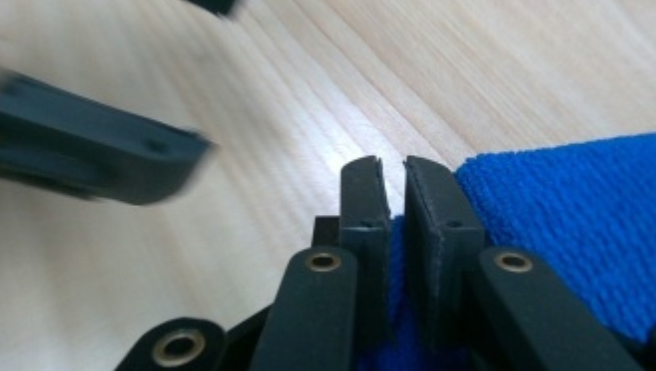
the spot at pixel (102, 120) distance to camera: 4 inches.
the spot at pixel (349, 36) distance to camera: 7 inches.
the spot at pixel (50, 30) distance to camera: 8 inches.
the blue fabric near (631, 226) distance to camera: 4 inches.
the spot at pixel (429, 154) distance to camera: 6 inches.
the spot at pixel (44, 348) distance to camera: 5 inches.
farther-by the spot at pixel (393, 64) vs the spot at pixel (655, 296): 3 inches.
